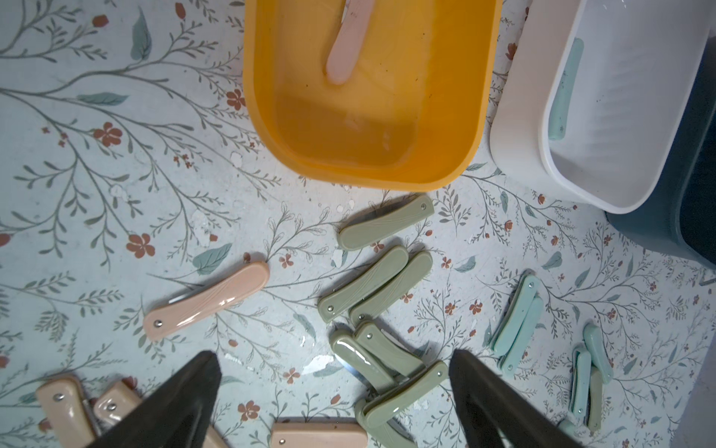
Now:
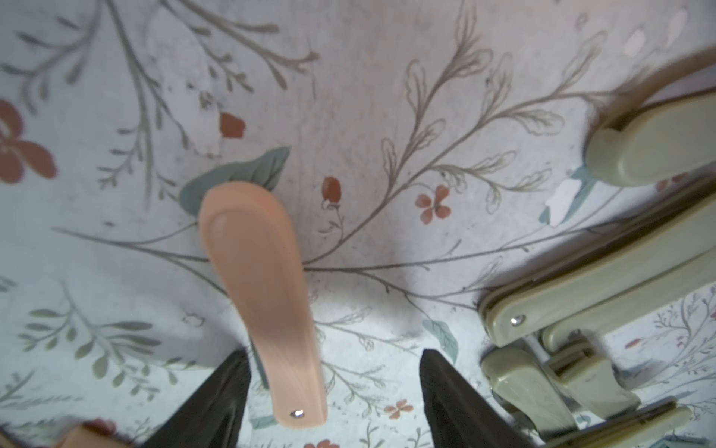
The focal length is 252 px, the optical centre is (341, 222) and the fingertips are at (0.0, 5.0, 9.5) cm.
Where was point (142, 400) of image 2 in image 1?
[155, 363]
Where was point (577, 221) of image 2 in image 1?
[348, 265]
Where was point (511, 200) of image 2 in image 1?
[316, 258]
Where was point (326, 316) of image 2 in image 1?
[247, 312]
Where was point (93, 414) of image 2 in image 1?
[129, 373]
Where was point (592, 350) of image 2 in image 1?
[369, 322]
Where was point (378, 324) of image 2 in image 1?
[272, 316]
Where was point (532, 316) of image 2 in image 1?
[336, 306]
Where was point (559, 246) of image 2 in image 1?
[344, 276]
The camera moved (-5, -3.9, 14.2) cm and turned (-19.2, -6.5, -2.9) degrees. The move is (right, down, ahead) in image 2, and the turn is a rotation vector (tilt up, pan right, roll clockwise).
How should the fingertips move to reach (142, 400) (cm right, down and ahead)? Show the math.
In image 1: (155, 363)
Lens distortion: small
With the camera's turn undone = (155, 363) rotated by (19.2, 6.5, 2.9) degrees = (209, 254)
Parallax in y = 254 - 400 = -146 px
Pixels from centre = 254 - 222 = 32 px
Depth = (focal length × move down - pixels from centre × move ahead) / parallax = (252 × (-3.9) - 32 × 14.2) / (-146) = (-982.8 - 454.4) / (-146) = -1437.2 / (-146) = 9.8 cm
Right of the camera ≈ -7.8 cm
Down from the camera ≈ 6.6 cm
Offset = (right, down, depth) - fingertips = (-7.8, 6.6, 9.8) - (0.0, 5.0, 9.5) = (-7.8, 1.6, 0.3) cm
Between the fingers? no
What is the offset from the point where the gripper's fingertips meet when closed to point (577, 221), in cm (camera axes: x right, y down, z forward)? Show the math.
In image 1: (348, 265)
Lens distortion: small
With the camera's turn undone = (348, 265) rotated by (19.2, 6.5, 2.9) degrees = (377, 181)
Parallax in x = 377 - 577 = -200 px
Pixels from centre = 377 - 341 = 36 px
Depth = (focal length × move right - pixels from centre × move ahead) / parallax = (252 × (-5) - 36 × 14.2) / (-200) = (-1260 - 511.2) / (-200) = -1771.2 / (-200) = 8.9 cm
Right of the camera = (x - centre x) × depth / focal length = (577 - 341) × 8.9 / 252 = 8.3 cm
Down from the camera = (y - centre y) × depth / focal length = (221 - 222) × 8.9 / 252 = 0.0 cm
Offset = (right, down, depth) - fingertips = (8.3, 0.0, 8.9) - (0.0, 5.0, 9.5) = (8.3, -5.0, -0.6) cm
Between the fingers? no
